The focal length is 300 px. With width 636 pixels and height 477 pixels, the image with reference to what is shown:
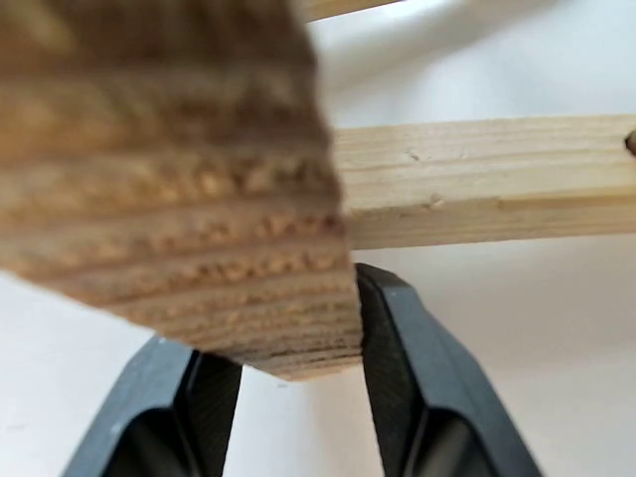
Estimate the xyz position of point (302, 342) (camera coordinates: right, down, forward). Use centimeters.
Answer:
(-0.2, 2.1, 7.2)

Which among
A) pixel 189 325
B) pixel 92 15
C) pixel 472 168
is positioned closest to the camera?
pixel 92 15

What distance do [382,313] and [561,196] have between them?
0.058 metres

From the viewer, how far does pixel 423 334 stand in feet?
0.199

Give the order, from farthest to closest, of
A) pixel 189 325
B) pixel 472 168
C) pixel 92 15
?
pixel 472 168, pixel 189 325, pixel 92 15

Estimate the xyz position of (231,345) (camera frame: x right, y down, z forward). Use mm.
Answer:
(-17, 20, 67)

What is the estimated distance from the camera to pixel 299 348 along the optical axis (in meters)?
0.074

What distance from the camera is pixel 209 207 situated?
0.143 ft

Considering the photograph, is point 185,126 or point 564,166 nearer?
point 185,126

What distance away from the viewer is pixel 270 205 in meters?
0.045

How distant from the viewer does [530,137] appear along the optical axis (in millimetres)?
85

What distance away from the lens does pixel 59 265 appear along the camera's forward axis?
0.046 meters

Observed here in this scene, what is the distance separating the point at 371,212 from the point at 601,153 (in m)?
0.066

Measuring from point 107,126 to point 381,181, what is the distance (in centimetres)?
6.3

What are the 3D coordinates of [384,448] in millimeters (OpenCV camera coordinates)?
(17, 43, 67)

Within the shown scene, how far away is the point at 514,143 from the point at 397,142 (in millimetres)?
32

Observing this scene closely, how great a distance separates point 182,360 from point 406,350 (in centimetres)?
4.4

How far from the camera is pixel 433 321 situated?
63 millimetres

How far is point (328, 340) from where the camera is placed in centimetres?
7.3

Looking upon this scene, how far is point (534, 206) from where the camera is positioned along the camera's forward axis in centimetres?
8.0

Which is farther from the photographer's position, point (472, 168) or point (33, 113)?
point (472, 168)

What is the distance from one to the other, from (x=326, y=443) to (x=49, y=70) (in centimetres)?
9.7

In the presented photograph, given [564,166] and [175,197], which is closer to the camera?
[175,197]
